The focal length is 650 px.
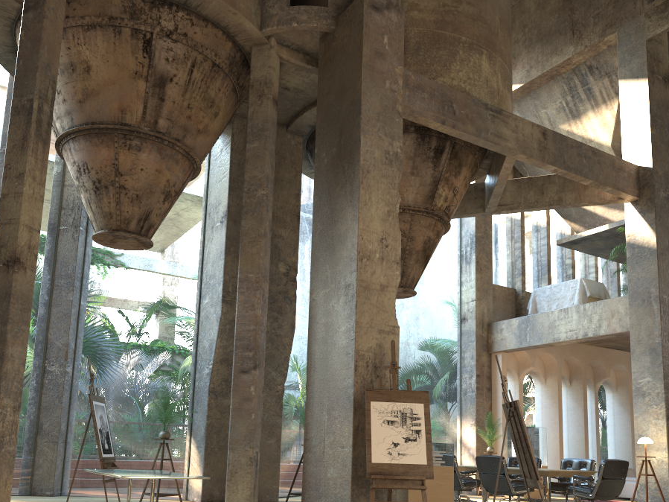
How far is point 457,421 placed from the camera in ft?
157

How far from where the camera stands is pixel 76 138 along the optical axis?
29.1 feet

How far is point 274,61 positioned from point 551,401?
1110 cm

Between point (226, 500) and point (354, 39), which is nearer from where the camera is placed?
point (226, 500)

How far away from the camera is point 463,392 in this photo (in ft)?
50.2

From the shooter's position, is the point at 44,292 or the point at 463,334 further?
the point at 44,292

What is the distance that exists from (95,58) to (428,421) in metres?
6.07

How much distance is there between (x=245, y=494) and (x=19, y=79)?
540 centimetres

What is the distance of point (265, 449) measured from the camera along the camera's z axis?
10.4m

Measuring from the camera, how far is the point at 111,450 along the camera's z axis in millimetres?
9081

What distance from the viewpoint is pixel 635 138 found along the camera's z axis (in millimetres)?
12887

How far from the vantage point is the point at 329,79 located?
899cm

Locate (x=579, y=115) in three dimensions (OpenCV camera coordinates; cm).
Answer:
(555, -303, 1544)

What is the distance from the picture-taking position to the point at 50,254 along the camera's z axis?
3719 cm

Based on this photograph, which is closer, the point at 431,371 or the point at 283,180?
the point at 283,180

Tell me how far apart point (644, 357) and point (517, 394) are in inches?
181

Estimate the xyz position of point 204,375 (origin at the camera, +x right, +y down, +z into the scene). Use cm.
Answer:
(-212, 201, 1046)

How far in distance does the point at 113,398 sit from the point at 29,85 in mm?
36668

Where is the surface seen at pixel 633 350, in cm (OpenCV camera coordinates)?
(546, 181, 1184)

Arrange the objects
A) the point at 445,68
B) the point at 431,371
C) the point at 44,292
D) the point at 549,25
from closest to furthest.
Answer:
the point at 445,68, the point at 549,25, the point at 44,292, the point at 431,371

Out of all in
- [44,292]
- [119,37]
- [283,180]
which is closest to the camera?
[119,37]

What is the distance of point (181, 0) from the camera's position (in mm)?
8652

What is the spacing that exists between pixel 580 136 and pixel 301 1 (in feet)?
24.2
